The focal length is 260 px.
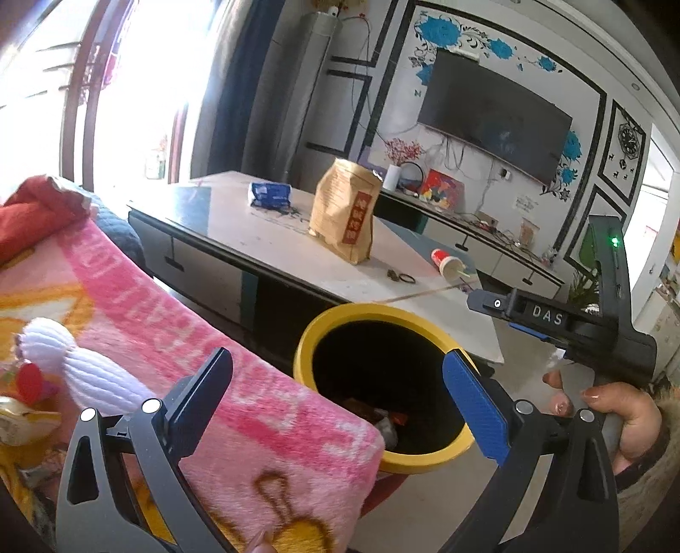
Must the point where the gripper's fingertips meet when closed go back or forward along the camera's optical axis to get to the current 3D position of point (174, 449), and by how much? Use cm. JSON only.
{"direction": "back", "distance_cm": 7.7}

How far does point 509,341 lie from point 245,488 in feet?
6.35

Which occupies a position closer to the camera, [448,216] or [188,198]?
[188,198]

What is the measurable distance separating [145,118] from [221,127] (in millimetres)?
1152

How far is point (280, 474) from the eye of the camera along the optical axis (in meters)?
0.14

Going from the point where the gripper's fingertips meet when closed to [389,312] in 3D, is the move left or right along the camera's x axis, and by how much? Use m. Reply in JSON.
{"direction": "right", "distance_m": 0.084}

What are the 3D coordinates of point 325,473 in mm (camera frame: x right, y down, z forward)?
(-9, 136, 146)

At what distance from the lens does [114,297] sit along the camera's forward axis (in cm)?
20.7

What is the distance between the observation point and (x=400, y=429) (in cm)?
42.5

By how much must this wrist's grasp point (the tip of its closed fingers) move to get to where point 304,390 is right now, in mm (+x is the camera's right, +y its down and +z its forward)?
(-29, 60, 78)

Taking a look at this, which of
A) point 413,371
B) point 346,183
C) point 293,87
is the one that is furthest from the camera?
point 293,87

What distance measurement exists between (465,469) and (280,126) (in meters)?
2.44

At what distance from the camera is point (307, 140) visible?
2.15m

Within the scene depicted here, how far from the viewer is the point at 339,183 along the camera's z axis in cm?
66.9

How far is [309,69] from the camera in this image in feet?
5.15

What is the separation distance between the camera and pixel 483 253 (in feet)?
5.61

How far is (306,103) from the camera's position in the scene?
1.73 m

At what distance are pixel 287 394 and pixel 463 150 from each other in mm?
2226

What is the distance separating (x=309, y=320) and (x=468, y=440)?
17.75 inches

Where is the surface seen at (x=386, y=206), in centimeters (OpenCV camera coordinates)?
(34.5, -52.1, 180.8)

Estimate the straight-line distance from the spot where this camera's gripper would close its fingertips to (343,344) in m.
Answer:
0.29

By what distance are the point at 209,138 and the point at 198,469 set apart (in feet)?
6.03

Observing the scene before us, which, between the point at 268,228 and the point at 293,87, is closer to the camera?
the point at 268,228

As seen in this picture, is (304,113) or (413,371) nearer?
(413,371)

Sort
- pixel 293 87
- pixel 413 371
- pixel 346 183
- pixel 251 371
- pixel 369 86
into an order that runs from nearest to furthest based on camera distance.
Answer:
pixel 251 371
pixel 413 371
pixel 346 183
pixel 293 87
pixel 369 86

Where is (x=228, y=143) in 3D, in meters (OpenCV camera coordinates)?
(-0.802, -0.986, 1.592)

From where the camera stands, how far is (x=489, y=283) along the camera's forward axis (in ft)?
5.89
